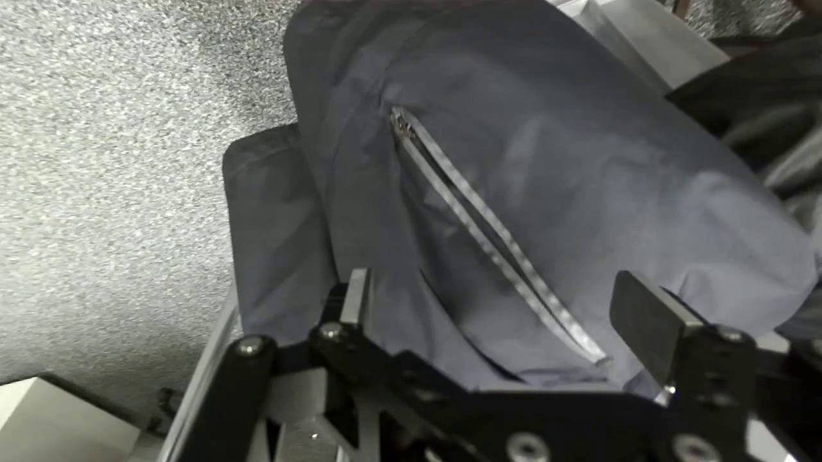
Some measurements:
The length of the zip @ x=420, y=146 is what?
roughly 0.185 metres
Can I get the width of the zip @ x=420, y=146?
roughly 0.017 metres
